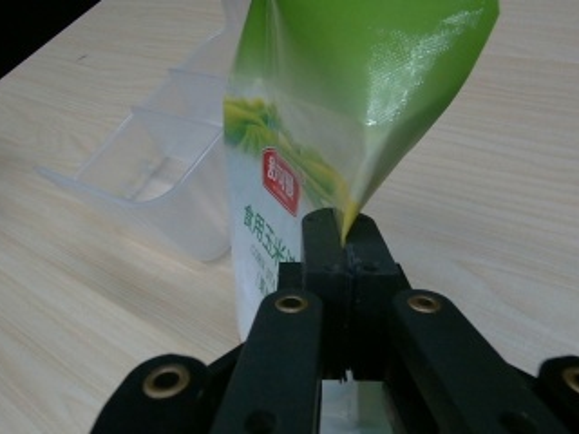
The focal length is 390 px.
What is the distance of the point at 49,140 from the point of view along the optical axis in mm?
448

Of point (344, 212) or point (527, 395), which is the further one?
point (344, 212)

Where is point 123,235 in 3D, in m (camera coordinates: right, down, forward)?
(-0.140, 0.016, 0.336)

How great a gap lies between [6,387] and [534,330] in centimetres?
34.8

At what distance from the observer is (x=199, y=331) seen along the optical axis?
0.881ft

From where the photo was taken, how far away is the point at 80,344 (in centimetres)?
28.6

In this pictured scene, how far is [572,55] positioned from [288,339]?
39.7 centimetres

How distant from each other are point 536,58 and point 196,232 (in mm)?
326

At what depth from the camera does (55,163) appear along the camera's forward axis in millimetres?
420

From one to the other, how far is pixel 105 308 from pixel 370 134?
0.278 metres

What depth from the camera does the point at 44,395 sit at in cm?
27.0

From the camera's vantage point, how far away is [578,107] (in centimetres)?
29.8

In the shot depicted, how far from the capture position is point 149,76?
1.562 feet

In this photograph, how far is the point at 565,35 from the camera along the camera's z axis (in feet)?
1.136

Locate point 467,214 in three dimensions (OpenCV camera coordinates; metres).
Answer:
(0.124, -0.002, 0.269)

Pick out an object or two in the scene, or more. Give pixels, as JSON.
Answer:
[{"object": "bag", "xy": [315, 127]}]

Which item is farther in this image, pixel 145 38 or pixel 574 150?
pixel 145 38
